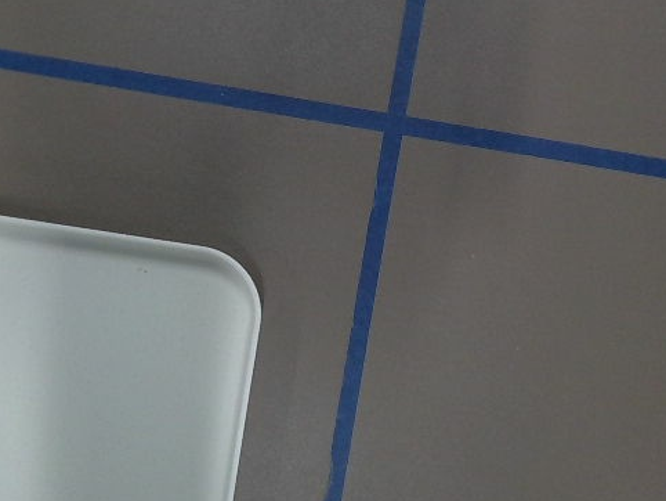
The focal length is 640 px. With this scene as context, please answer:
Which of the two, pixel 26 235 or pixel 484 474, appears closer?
pixel 26 235

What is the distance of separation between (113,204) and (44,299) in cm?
6.2

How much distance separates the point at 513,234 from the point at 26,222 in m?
0.258

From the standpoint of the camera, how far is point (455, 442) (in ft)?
1.148

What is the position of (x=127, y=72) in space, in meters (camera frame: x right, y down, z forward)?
(-0.108, -0.094, 0.335)

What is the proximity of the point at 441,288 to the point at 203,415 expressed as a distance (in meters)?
0.145

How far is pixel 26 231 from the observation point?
327mm

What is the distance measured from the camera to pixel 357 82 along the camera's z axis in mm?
344

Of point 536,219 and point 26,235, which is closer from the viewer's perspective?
point 26,235

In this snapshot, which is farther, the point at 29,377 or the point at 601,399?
the point at 601,399

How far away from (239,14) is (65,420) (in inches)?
9.21

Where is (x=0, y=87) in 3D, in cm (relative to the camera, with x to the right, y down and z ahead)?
(-17.5, -8.5, 33.1)

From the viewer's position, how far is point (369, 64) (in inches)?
13.55

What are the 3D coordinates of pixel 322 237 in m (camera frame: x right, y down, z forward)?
(-0.006, -0.007, 0.343)

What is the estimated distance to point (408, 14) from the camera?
34.5 cm

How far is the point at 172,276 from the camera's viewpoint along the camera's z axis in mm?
334

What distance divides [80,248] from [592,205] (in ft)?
0.903

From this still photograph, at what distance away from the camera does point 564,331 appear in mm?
353

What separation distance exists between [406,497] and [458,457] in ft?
0.117

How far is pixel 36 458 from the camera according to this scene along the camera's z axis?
0.331 meters

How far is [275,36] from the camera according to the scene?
34.1 centimetres
